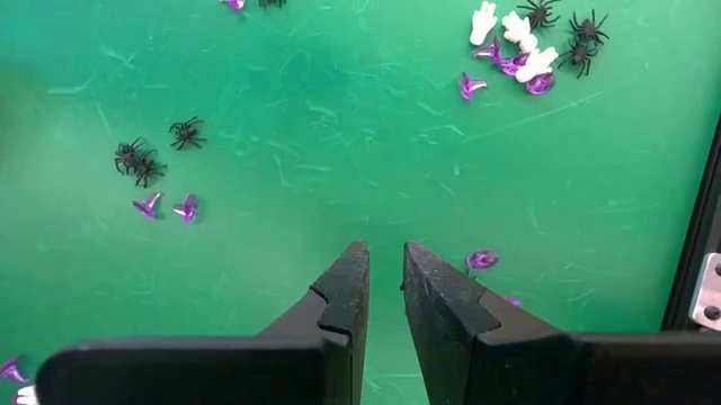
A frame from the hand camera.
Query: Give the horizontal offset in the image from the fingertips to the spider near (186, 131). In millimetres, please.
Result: left: 159
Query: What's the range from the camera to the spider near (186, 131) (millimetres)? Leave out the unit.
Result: 318
